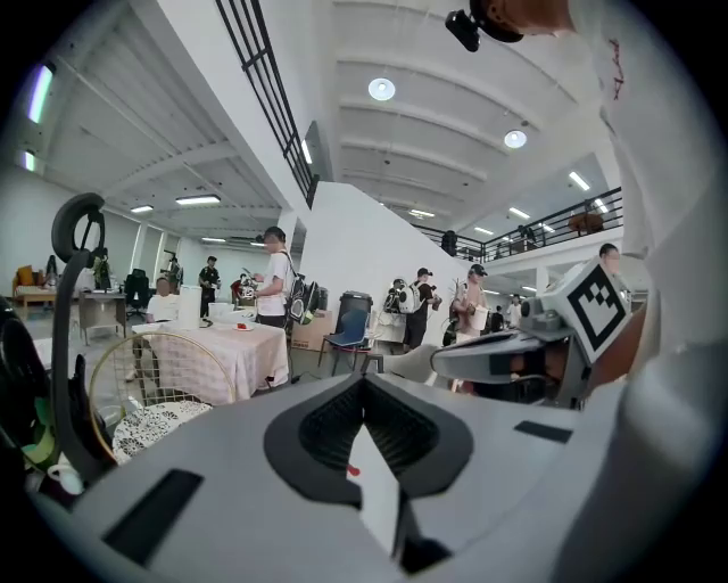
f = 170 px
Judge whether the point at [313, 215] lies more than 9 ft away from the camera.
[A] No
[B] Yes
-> B
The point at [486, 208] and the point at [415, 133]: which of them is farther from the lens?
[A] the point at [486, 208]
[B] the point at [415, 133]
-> A
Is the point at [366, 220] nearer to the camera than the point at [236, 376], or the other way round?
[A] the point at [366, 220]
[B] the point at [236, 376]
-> B
